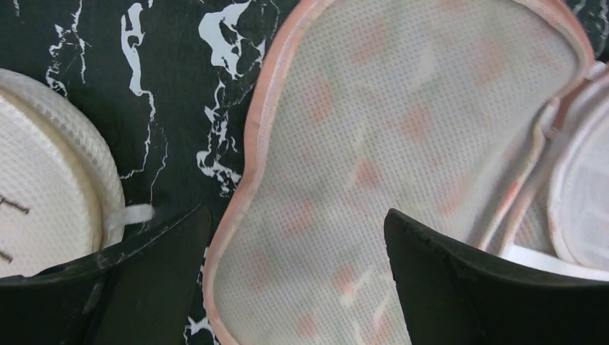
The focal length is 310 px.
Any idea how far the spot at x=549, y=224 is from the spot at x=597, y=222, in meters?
0.053

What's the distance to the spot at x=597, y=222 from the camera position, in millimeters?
209

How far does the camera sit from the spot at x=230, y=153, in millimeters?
200

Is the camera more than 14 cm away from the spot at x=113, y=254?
Nope

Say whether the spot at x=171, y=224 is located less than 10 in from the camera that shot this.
Yep

